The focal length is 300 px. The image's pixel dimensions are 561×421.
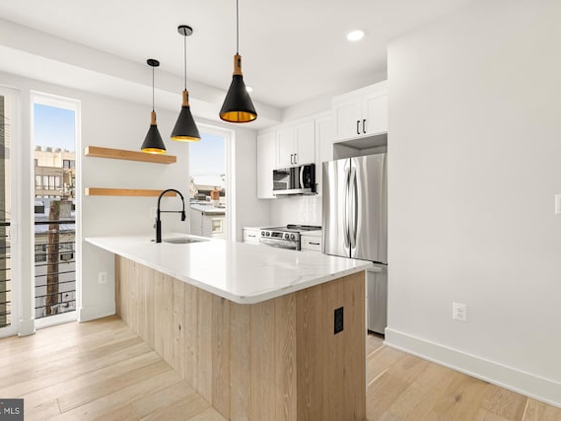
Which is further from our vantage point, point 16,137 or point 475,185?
point 16,137

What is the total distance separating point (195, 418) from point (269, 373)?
0.71 m

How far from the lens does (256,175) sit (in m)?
4.76

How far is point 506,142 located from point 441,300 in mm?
1214

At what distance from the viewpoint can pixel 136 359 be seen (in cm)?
237

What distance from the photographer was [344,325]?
159cm

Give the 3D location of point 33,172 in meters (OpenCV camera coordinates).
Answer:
(-2.38, -0.37, 2.83)

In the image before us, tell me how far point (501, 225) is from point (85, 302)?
3.79m

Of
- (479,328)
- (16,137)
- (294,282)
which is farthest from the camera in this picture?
(16,137)

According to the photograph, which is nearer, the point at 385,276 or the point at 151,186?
the point at 385,276

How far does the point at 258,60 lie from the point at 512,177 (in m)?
2.35

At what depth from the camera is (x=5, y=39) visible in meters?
2.22

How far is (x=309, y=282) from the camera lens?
1.30 metres

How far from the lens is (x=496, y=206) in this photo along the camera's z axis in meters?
2.11

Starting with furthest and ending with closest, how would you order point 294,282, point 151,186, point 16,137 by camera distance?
point 151,186 > point 16,137 > point 294,282

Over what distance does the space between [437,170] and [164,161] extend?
9.31ft

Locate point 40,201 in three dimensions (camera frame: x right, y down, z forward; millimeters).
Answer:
(-2406, -88, 2965)

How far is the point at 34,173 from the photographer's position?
2853 millimetres

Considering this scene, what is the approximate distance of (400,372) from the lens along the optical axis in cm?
224

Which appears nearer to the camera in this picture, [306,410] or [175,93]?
[306,410]

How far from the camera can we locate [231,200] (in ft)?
14.9

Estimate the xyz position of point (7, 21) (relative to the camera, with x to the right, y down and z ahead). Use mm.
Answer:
(-2068, -1431, 2228)

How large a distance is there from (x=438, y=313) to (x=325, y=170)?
174 centimetres
